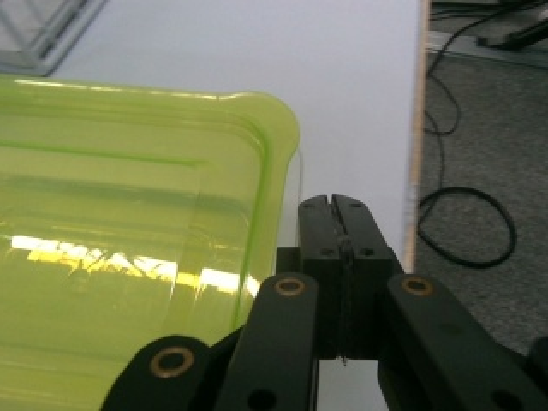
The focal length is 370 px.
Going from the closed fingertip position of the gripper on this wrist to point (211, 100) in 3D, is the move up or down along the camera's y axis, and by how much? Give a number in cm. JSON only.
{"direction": "up", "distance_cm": 5.8}

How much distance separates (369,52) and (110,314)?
18.1 cm

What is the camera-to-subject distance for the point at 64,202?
16.9 centimetres

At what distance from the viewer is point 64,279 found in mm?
154

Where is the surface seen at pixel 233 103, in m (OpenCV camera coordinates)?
(-0.019, -0.049, 0.181)

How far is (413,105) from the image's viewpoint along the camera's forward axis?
18.8 centimetres

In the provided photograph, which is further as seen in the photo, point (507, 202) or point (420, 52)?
point (507, 202)

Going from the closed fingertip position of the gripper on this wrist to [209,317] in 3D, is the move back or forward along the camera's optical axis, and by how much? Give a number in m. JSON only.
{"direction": "forward", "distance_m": 0.021}

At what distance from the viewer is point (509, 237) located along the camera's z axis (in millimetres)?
826

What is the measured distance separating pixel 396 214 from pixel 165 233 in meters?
0.100

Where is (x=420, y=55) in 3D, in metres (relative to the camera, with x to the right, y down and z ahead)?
(0.083, -0.085, 0.204)

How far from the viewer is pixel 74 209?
16.7 centimetres

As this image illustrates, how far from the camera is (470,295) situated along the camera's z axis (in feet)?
2.531

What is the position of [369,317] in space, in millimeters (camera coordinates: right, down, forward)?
(20, 23, 77)

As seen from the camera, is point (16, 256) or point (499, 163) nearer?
point (16, 256)

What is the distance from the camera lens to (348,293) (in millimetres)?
78

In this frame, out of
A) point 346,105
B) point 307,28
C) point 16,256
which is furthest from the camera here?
point 307,28

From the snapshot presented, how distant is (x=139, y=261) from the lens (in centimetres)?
15.5

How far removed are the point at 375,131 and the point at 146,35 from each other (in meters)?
0.140

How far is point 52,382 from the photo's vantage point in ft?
0.449

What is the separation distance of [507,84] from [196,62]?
3.729 ft

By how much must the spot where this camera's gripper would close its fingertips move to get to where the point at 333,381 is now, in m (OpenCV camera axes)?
(0.006, 0.057, 0.022)

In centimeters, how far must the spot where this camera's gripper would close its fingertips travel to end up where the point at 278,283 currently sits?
4.3

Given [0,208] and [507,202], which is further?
[507,202]

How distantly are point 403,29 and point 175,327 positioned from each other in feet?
0.653

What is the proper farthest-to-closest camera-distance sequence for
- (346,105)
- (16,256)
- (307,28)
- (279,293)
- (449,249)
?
(449,249)
(307,28)
(346,105)
(16,256)
(279,293)

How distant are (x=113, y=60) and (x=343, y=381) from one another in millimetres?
194
